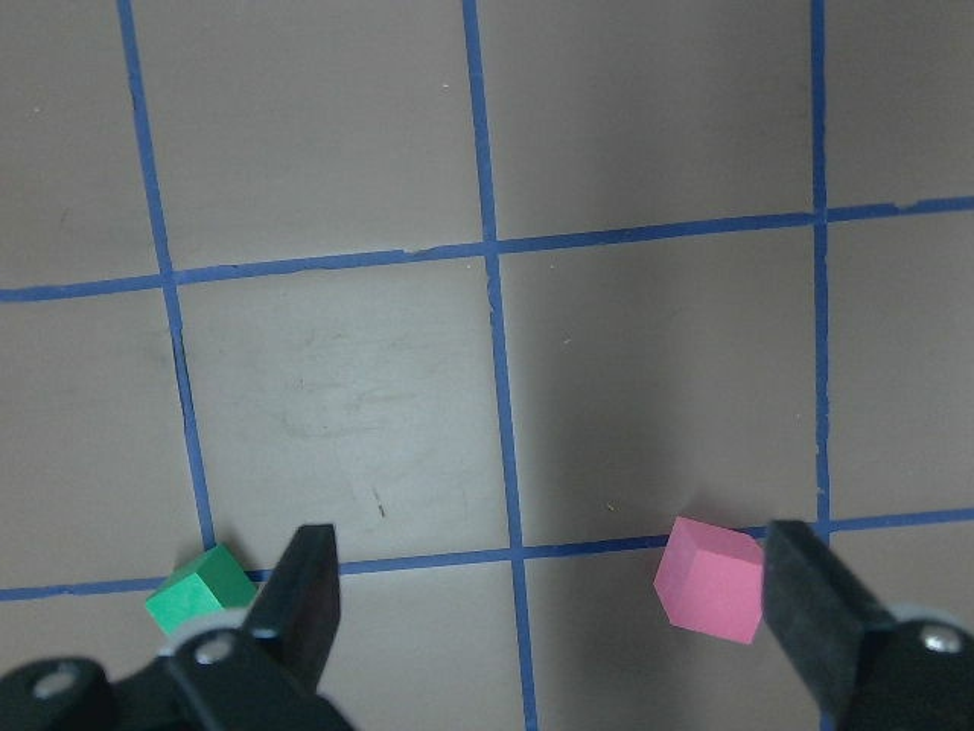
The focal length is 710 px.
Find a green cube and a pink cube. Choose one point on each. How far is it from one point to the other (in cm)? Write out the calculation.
Green cube: pixel (210, 582), depth ≈ 51.8 cm
Pink cube: pixel (711, 570), depth ≈ 49.1 cm
Offset in the image plane ≈ 35.7 cm
Depth offset = 51.8 - 49.1 = 2.7 cm
Distance = √(offset in the image plane² + depth offset²) = √(35.7² + 2.7²) = 35.8 cm
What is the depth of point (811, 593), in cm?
12.2
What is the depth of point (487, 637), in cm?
57.0
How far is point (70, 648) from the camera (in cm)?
57.2
